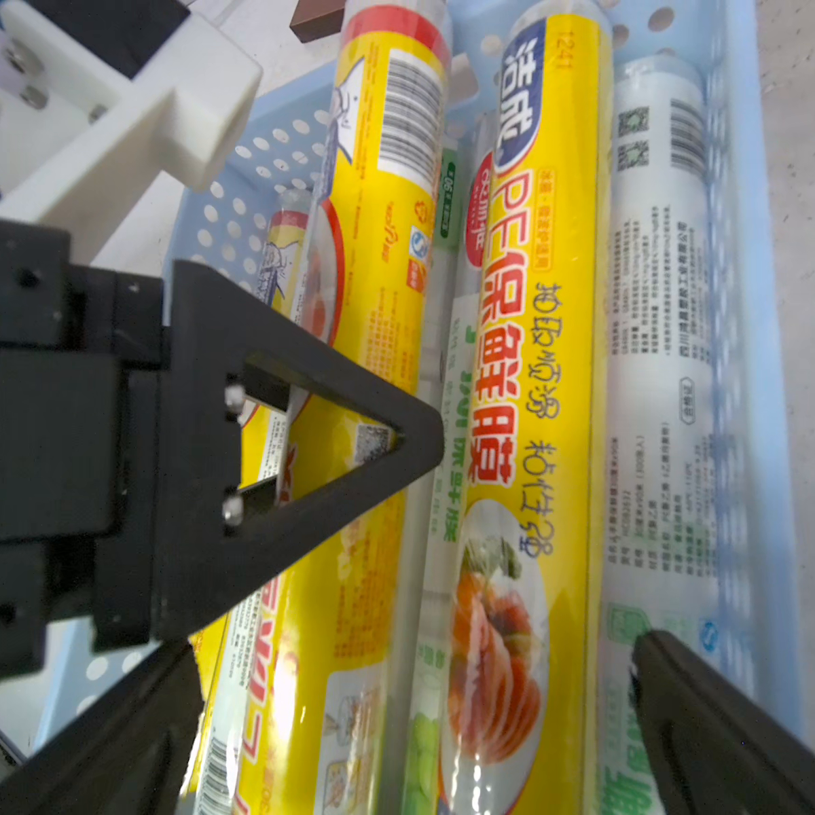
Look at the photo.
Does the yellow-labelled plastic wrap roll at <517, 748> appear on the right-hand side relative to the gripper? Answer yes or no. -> Yes
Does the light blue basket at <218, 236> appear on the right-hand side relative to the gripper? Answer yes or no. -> No
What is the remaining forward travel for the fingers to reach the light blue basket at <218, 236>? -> 8.4 inches
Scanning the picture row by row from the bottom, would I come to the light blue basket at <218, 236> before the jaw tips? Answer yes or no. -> No
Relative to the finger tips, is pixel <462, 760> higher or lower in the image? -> Lower
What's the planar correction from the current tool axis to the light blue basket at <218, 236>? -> 4.5 inches to the left, 1.9 inches up
